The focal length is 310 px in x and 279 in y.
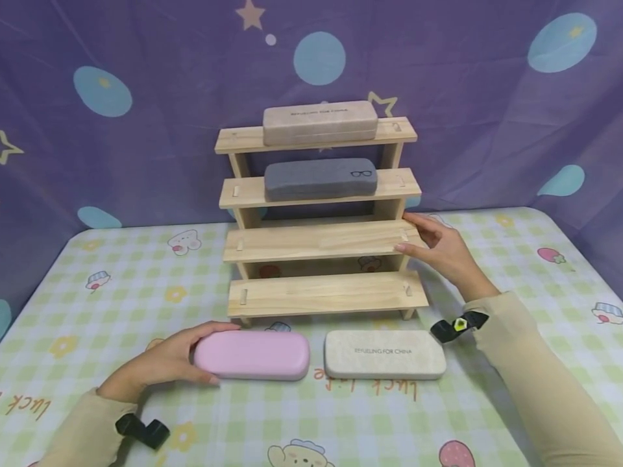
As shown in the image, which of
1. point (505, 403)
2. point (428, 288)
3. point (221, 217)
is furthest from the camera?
point (221, 217)

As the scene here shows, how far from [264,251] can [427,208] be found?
0.380m

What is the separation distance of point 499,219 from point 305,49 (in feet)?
1.665

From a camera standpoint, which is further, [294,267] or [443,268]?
[294,267]

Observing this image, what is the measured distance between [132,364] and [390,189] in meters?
0.431

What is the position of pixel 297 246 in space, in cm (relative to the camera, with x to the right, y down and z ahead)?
(-2.1, 2.1, 45.8)

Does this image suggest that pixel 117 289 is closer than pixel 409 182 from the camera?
No

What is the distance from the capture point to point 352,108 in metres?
0.442

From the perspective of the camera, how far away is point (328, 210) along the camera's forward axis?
25.57 inches

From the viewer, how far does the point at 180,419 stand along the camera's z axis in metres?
0.395

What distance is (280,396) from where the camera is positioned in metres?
0.420

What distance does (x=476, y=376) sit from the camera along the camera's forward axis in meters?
0.432

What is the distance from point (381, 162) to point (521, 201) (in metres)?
0.324

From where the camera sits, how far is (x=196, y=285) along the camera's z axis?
0.549 metres

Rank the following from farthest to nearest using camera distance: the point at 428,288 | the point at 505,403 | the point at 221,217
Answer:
the point at 221,217 > the point at 428,288 > the point at 505,403

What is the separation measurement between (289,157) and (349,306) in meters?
0.302

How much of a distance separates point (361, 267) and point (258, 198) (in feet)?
0.780

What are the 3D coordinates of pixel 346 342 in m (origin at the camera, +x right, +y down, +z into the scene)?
(0.049, 0.169, 0.434)

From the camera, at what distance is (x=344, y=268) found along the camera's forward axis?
0.567 metres

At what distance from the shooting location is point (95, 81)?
0.395 meters

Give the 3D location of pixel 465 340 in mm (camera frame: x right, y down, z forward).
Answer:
(227, 175, 464)

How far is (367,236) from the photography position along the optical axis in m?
0.465
